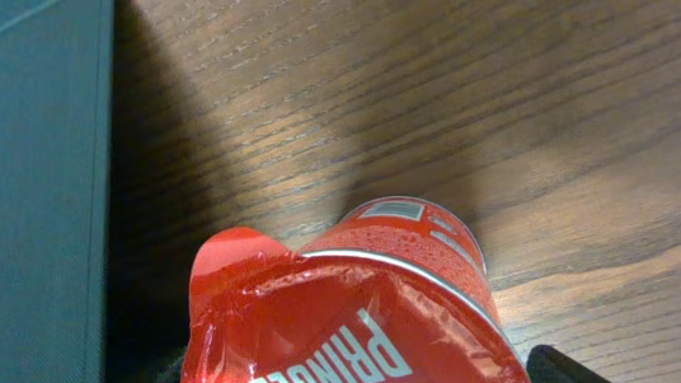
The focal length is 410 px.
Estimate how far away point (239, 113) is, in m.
0.17
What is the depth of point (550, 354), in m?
0.09
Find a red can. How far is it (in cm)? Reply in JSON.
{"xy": [351, 363], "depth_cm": 6.8}
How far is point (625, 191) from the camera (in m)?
0.15
